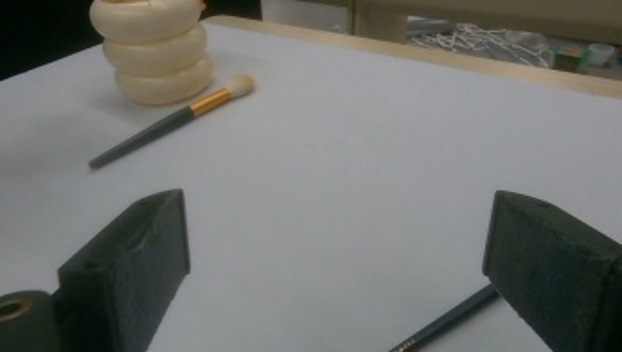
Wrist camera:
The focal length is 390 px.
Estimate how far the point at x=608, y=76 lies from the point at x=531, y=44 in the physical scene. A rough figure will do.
about 47 cm
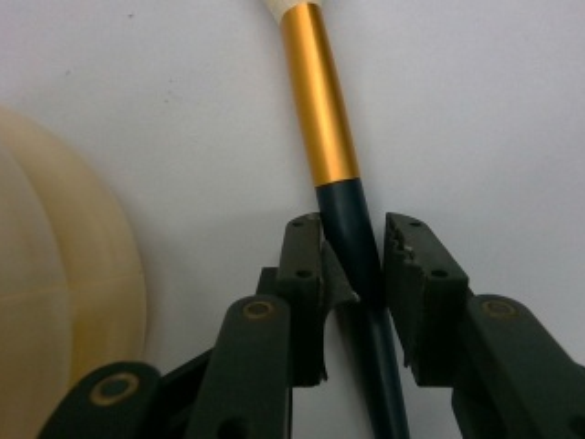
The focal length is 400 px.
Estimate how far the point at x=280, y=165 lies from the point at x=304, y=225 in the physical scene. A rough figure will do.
about 3 cm
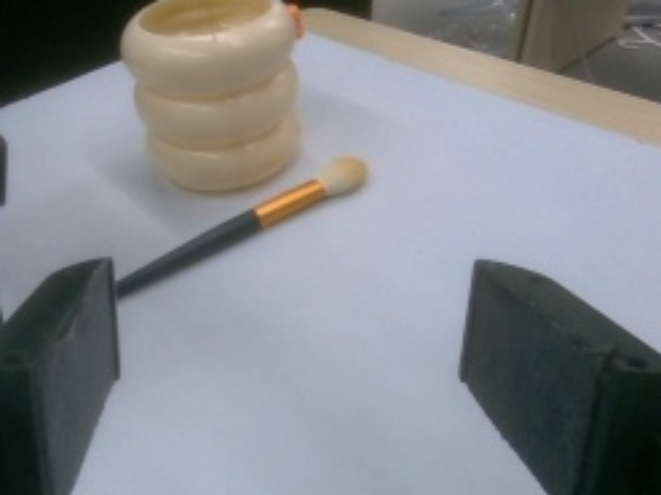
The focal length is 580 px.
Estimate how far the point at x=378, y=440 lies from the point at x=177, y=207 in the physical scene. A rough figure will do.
about 19 cm
